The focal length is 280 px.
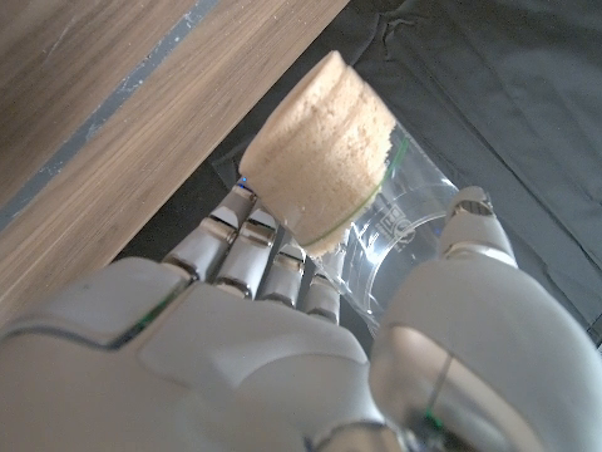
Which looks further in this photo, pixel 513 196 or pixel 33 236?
pixel 513 196

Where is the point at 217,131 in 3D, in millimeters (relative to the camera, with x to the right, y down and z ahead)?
(-133, -140, 458)

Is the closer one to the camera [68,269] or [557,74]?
[68,269]

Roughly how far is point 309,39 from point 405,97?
20.8 cm

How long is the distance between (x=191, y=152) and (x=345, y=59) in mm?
330

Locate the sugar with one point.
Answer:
(312,156)

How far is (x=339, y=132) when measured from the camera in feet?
0.31

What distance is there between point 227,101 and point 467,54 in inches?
19.38

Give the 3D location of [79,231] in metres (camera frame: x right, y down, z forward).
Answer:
(-0.256, 0.007, 0.333)

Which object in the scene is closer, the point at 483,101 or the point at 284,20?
the point at 284,20

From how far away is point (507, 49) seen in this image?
570 millimetres

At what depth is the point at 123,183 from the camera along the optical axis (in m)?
0.34

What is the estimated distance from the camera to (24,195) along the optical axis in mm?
232

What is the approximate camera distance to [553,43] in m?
0.58

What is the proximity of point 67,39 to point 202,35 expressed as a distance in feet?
0.40

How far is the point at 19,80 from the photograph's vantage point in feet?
0.56

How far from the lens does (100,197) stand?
32.1cm

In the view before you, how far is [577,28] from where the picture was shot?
22.87 inches
